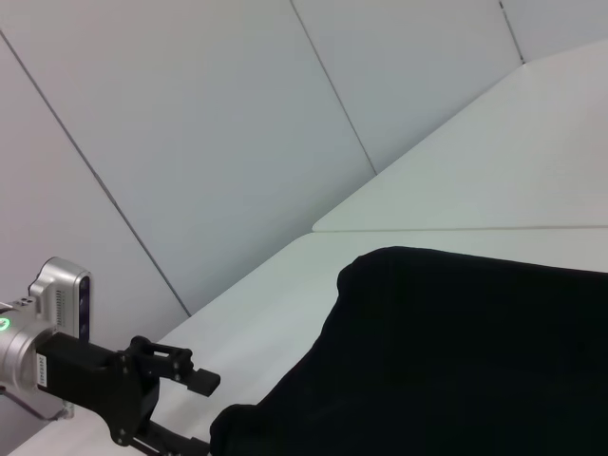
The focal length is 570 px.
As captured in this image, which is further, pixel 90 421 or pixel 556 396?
pixel 90 421

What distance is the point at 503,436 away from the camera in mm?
326

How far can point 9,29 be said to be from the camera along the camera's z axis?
2.373 ft

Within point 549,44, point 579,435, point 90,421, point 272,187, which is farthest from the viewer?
point 549,44

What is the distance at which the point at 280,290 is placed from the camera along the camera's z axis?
0.714m

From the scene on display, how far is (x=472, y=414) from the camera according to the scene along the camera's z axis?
13.78 inches

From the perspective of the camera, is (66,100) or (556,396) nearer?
(556,396)

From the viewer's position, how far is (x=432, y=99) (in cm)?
103.1

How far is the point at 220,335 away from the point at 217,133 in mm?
319

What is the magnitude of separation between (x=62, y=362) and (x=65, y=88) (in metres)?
0.446

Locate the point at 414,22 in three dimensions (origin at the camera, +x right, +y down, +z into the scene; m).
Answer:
(0.181, -0.357, 0.997)

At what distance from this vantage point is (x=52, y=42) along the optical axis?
0.745m

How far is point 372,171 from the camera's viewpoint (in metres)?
0.987

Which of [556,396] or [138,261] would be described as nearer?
[556,396]

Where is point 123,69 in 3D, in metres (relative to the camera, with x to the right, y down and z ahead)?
(-0.252, -0.217, 0.785)

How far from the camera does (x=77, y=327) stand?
50.1 cm

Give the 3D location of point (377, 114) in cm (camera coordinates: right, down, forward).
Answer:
(11.6, -19.6, 97.9)

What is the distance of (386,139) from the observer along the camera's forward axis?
39.08 inches

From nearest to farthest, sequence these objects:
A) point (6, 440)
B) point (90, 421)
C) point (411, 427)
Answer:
point (411, 427), point (90, 421), point (6, 440)

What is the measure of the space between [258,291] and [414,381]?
38.0 cm

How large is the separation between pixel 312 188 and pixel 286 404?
537mm

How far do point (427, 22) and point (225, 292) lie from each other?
0.586 meters

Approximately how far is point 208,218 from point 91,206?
0.162 m
